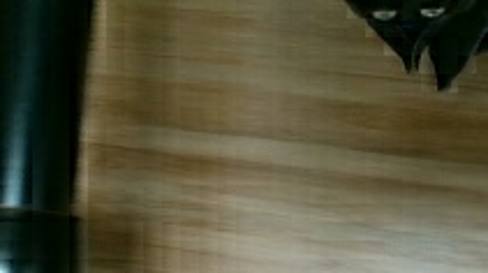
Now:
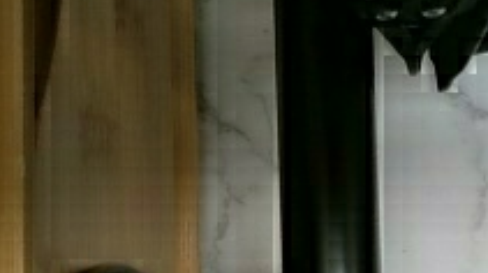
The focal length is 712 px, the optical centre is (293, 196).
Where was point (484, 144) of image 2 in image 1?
out of view
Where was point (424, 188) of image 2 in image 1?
out of view
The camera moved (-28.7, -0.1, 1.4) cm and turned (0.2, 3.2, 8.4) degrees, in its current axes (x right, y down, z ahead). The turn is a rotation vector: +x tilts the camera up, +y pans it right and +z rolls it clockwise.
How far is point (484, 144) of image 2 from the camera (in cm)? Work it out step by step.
In image 1: out of view, so can't triangulate
Estimated depth ≈ 23.3 cm
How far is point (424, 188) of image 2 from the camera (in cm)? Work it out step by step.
In image 1: out of view, so can't triangulate
Estimated depth ≈ 23.4 cm
